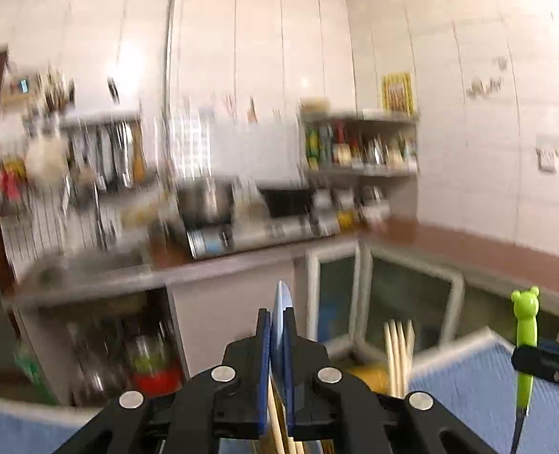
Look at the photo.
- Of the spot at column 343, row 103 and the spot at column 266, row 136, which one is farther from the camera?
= spot at column 343, row 103
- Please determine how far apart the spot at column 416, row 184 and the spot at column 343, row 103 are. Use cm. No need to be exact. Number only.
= 79
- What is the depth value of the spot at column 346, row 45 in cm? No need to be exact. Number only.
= 191
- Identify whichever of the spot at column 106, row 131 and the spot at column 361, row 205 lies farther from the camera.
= spot at column 361, row 205
